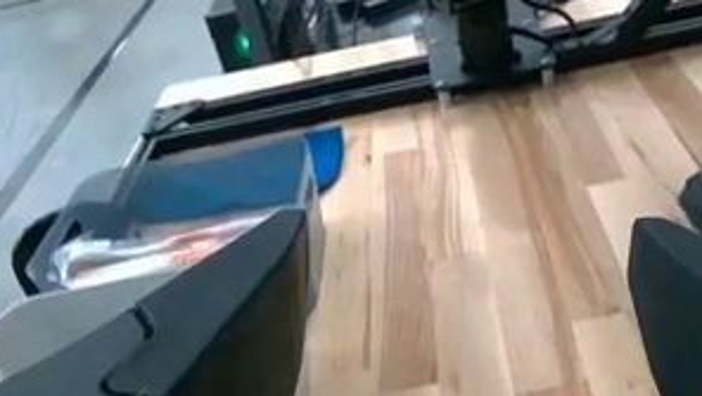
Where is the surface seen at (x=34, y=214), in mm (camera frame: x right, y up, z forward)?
(-1081, -51, 2730)

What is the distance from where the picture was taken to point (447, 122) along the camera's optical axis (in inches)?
29.73

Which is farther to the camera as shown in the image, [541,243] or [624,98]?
[624,98]

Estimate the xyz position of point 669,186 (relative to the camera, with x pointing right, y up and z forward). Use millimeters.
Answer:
(247, 9, 579)

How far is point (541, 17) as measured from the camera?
84.6cm

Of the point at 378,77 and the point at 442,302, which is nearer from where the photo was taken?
the point at 442,302

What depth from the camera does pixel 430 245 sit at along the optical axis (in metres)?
0.601

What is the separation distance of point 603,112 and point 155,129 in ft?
1.564

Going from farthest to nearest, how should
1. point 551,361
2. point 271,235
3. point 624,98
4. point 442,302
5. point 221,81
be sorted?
point 221,81, point 624,98, point 442,302, point 551,361, point 271,235

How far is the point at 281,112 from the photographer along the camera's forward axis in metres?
0.831

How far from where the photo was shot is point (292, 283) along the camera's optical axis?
0.096 m

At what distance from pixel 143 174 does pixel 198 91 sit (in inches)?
8.56

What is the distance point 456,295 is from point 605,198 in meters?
0.148

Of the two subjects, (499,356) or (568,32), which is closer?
(499,356)

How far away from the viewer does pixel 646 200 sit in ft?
1.881

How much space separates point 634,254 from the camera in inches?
4.16

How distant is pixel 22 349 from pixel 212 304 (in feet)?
1.623

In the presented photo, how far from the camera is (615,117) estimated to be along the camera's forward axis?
68.0 cm

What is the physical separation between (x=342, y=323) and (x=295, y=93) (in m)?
0.373

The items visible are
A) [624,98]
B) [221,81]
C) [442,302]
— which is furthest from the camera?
[221,81]

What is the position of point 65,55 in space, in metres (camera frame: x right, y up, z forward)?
(-1.506, 0.759, 4.126)

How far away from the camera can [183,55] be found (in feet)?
12.114

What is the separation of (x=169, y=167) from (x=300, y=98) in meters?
0.178
